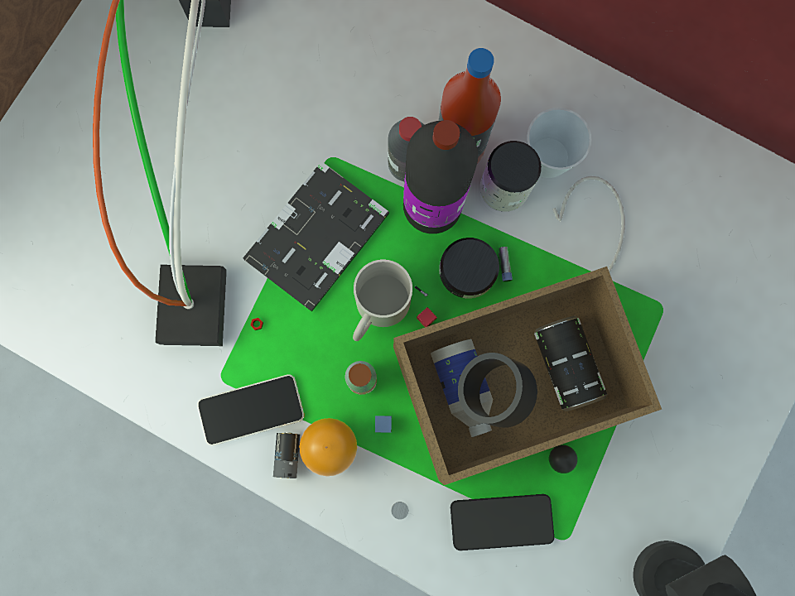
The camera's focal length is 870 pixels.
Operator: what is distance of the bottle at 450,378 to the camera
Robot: Around 1.19 m.
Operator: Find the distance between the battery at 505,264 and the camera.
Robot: I'd estimate 1.26 m.
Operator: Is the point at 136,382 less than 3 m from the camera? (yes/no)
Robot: yes
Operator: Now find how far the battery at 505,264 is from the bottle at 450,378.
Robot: Estimated: 0.19 m.
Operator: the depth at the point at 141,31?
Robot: It's roughly 1.33 m from the lens.
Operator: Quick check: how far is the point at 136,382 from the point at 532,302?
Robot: approx 0.58 m
